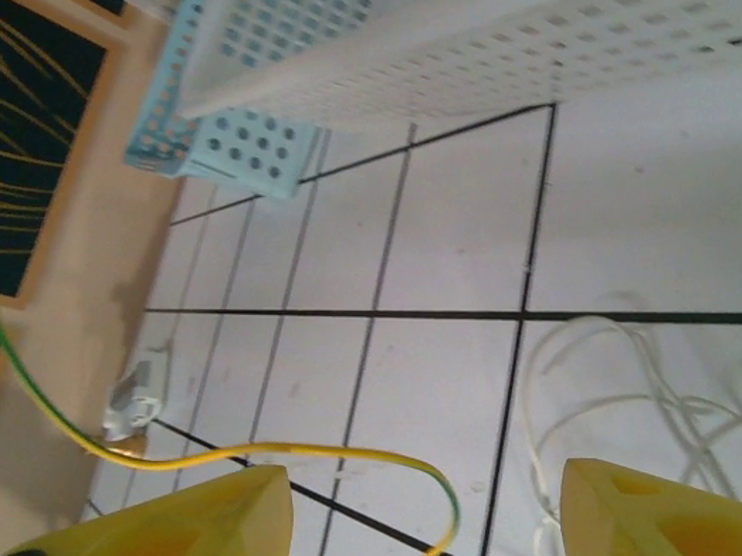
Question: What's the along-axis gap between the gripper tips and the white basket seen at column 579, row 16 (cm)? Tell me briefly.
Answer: Roughly 9.9 cm ahead of the tips.

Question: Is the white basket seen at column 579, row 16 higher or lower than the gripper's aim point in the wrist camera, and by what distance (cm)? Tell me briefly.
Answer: Estimate: 7.0 cm up.

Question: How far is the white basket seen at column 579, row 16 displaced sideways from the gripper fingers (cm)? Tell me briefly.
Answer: I'd say 4.3 cm right.

